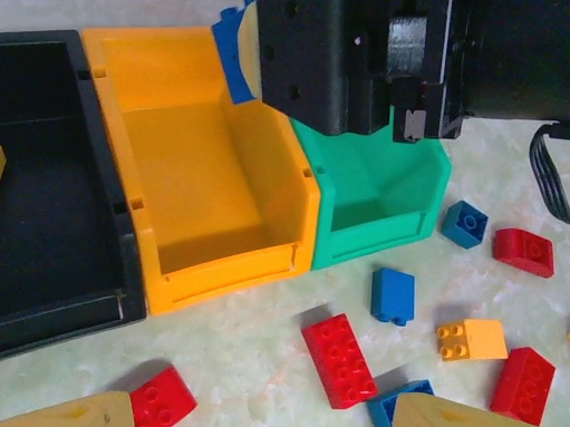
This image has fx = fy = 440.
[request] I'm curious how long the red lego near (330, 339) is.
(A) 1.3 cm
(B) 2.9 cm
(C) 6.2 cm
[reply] (C) 6.2 cm
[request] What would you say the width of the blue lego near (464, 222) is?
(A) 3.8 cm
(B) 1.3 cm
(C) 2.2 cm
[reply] (A) 3.8 cm
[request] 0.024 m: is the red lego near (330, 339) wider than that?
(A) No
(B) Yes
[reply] (B) Yes
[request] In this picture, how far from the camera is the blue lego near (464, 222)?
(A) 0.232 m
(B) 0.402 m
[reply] (B) 0.402 m
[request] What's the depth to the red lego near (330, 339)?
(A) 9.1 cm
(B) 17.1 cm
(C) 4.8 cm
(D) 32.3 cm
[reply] (D) 32.3 cm
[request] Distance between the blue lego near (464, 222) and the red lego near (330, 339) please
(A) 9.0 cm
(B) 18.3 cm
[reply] (B) 18.3 cm
